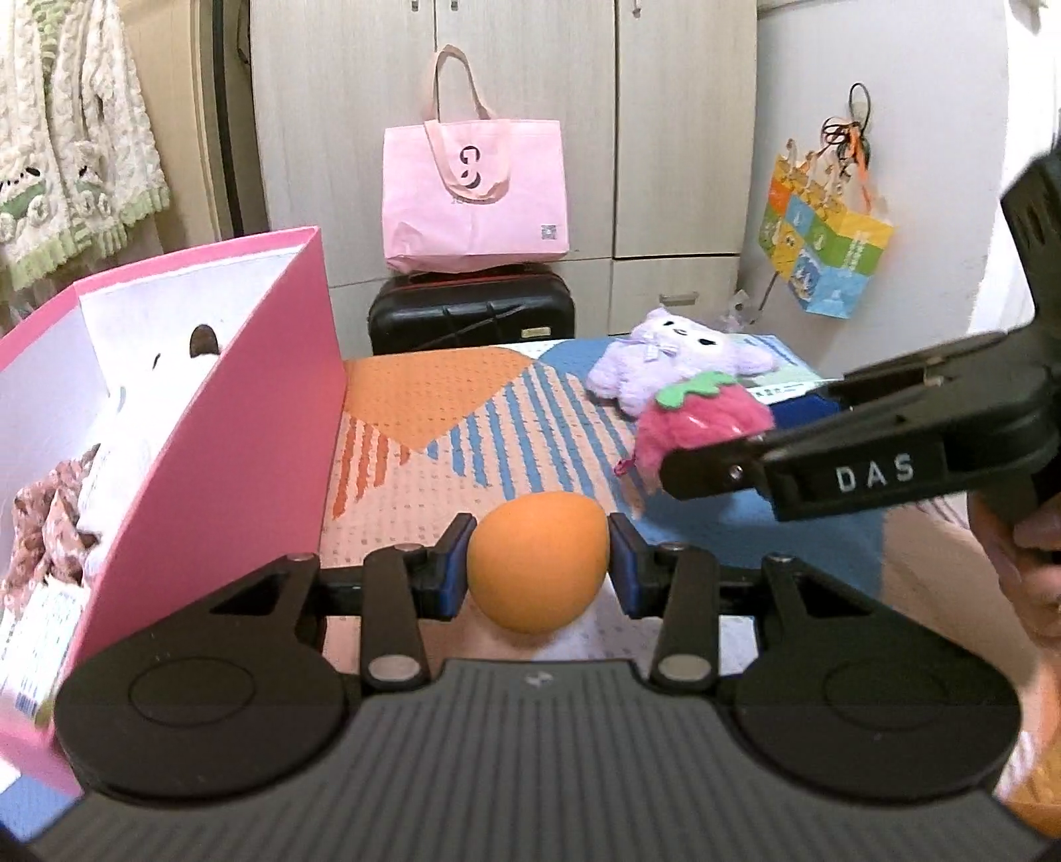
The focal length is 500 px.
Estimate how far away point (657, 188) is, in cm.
95.2
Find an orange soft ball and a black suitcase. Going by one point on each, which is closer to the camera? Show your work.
Orange soft ball: at (539, 552), depth: about 12.3 cm
Black suitcase: at (506, 304), depth: about 79.2 cm
Comparison: 12.3 < 79.2
Answer: orange soft ball
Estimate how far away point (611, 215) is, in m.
0.96
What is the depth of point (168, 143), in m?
0.72
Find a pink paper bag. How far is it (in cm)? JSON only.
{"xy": [477, 193], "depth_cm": 76.9}
